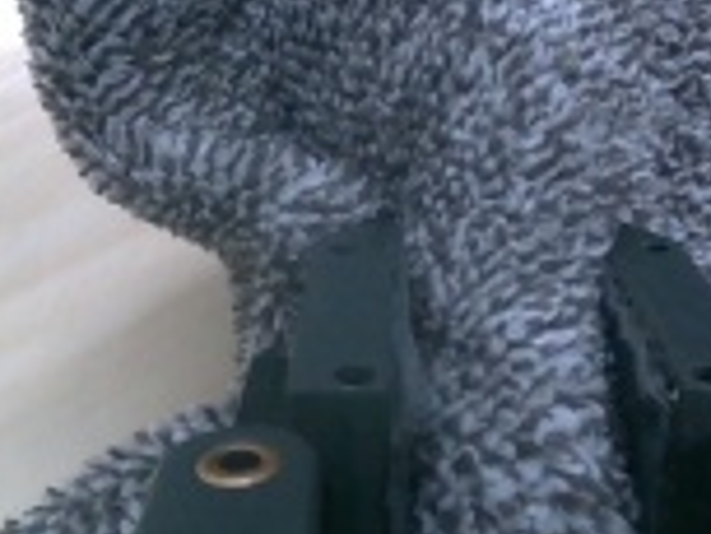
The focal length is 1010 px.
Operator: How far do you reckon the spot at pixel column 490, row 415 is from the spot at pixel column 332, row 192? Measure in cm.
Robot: Roughly 2.7 centimetres.
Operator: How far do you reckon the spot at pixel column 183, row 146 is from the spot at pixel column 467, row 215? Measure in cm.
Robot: Roughly 2.8 centimetres.
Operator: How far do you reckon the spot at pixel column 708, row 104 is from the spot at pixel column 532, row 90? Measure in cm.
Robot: Roughly 2.2 centimetres.
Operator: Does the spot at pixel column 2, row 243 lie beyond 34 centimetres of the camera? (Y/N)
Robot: N
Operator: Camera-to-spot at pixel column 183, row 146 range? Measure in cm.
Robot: Roughly 9.5 centimetres.
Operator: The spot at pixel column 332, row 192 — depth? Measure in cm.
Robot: Its depth is about 9.3 centimetres.
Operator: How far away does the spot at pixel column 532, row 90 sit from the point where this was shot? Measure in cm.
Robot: I'd say 8.9 centimetres.
